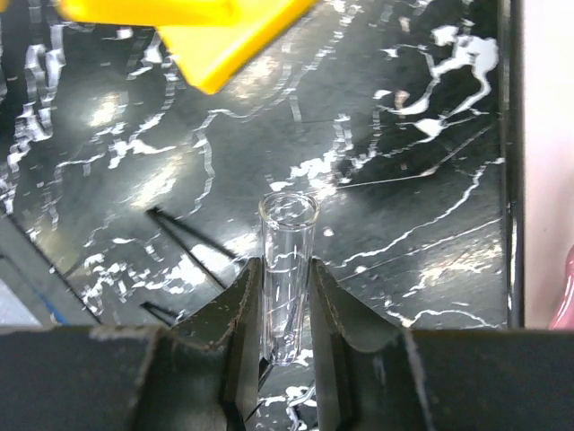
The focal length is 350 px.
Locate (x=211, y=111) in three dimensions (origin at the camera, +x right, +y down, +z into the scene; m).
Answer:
(-0.043, -0.058, 0.189)

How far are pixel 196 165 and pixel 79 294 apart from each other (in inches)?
9.53

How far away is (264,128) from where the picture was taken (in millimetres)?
179

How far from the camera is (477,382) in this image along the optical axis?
0.030 metres

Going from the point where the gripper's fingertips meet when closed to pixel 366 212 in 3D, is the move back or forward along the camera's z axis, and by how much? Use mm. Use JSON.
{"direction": "forward", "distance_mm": 26}

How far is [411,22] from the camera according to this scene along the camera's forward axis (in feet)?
0.433

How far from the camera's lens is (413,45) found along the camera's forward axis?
13.5 centimetres

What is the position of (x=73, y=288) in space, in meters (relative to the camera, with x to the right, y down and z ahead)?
(-0.221, 0.071, 0.354)

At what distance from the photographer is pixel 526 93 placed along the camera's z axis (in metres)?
0.114

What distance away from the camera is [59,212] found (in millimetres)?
302

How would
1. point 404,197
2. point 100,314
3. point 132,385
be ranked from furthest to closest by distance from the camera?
1. point 100,314
2. point 404,197
3. point 132,385

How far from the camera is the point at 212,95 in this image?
184 mm

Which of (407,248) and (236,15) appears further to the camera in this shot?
(407,248)

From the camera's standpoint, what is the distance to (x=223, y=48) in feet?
0.505

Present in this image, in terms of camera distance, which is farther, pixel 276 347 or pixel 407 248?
pixel 407 248

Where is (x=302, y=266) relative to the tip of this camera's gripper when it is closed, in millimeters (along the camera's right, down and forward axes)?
(6, -3, -24)

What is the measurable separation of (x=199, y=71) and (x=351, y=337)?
5.65 inches

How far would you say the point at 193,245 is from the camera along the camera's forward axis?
0.798 ft

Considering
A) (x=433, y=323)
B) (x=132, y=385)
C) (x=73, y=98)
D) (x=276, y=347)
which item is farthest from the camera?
(x=73, y=98)

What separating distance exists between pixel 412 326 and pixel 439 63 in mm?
137

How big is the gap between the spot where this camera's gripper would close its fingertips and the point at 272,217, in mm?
35

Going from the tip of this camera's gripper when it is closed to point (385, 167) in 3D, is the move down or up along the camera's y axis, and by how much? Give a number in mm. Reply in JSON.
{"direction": "up", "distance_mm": 43}

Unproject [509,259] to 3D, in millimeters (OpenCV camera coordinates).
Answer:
(90, 16, 143)

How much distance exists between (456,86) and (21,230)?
39.8 centimetres

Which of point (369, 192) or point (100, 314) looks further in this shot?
point (100, 314)

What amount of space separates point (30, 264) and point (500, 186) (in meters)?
0.432

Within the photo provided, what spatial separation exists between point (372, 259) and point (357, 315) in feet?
0.344
